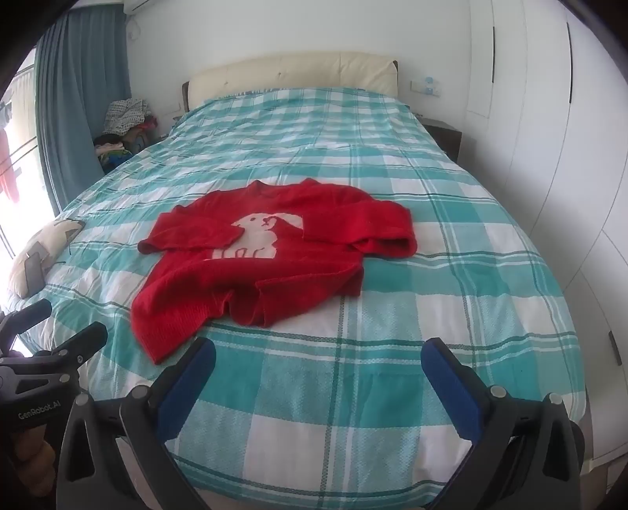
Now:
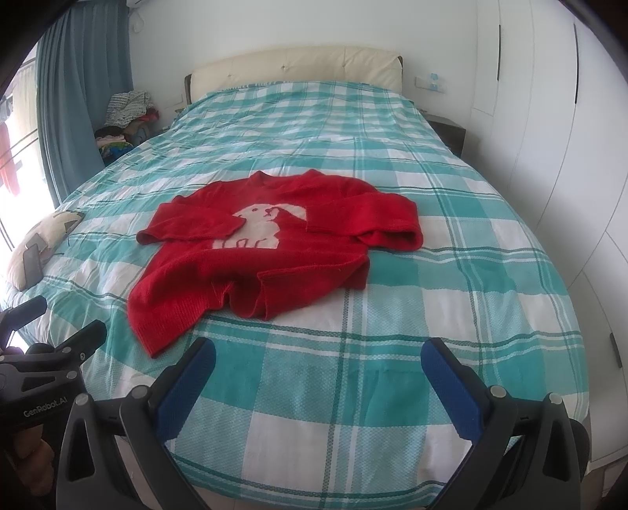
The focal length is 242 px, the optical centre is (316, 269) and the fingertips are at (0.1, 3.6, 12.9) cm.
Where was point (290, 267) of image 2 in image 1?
[287, 276]
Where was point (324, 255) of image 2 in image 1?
[319, 264]
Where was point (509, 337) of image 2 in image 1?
[502, 340]
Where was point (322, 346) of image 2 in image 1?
[319, 352]
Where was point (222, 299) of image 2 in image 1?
[222, 307]
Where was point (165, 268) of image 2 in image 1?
[166, 278]
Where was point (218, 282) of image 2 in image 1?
[218, 291]
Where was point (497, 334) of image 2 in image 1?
[489, 336]
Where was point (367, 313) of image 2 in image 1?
[362, 319]
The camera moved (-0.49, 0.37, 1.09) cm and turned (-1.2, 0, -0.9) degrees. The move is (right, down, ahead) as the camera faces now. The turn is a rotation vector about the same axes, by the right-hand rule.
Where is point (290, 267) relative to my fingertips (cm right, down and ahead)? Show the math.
Same point in image 1: (287, 276)
Lens distortion: small
Corrected for the turn = (287, 276) rotated by (1.2, 0, 0.9) degrees = (287, 270)
Parallax in x = 287 − 290 = -3 px, too small to triangulate
Depth ≈ 27.6 cm
Right of the camera = (x − centre x) × depth ÷ focal length = (290 − 316) × 27.6 ÷ 242 = -3.0 cm
Down from the camera = (y − centre y) × depth ÷ focal length = (267 − 269) × 27.6 ÷ 242 = -0.2 cm
Offset = (right, down, depth) − fingertips = (-3.0, -0.2, 27.6) − (0.1, 3.6, 12.9) = (-3.1, -3.8, 14.7) cm
Between the fingers? no
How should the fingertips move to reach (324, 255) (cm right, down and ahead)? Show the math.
Same point in image 1: (319, 264)
Lens distortion: small
Corrected for the turn = (319, 264) rotated by (1.2, 0, 0.9) degrees = (319, 259)
Parallax in x = 319 − 324 = -5 px, too small to triangulate
Depth ≈ 29.4 cm
Right of the camera = (x − centre x) × depth ÷ focal length = (324 − 316) × 29.4 ÷ 242 = 1.0 cm
Down from the camera = (y − centre y) × depth ÷ focal length = (255 − 269) × 29.4 ÷ 242 = -1.7 cm
Offset = (right, down, depth) − fingertips = (1.0, -1.7, 29.4) − (0.1, 3.6, 12.9) = (0.9, -5.3, 16.5) cm
Between the fingers? no
